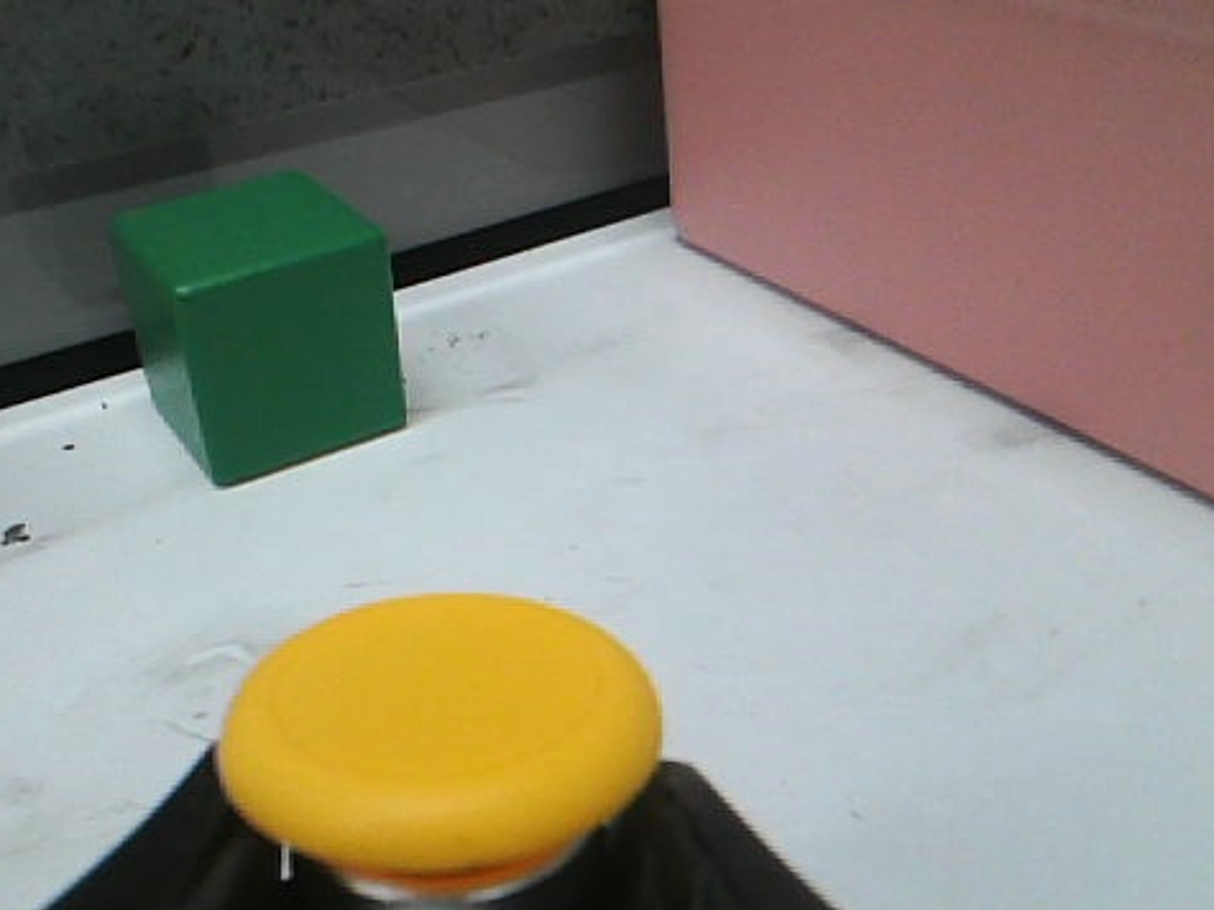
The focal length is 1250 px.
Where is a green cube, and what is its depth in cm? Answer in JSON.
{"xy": [254, 282], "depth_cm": 25.9}
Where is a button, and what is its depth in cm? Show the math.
Pixel: (425, 740)
Edge pixels: (221, 741), (658, 741)
Span in the image = 658 − 221 = 437 px
True span ≈ 3.6 cm
Distance from the camera = focal length × true span / span in the image = 1250 × 3.6 / 437 = 10.3 cm
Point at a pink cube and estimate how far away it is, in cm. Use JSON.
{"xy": [1028, 190], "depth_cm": 25.2}
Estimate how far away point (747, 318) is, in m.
0.328
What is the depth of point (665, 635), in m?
0.232
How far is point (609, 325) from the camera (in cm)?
33.1
